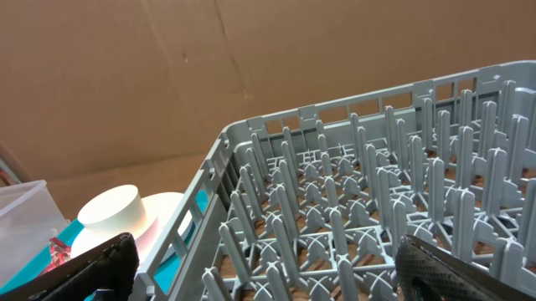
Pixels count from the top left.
1. what depth is the grey dish rack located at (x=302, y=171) at
(in m)
approximately 0.449 meters
2. Which way should the end effector shift to line up with the grey dish rack, left or right?
right
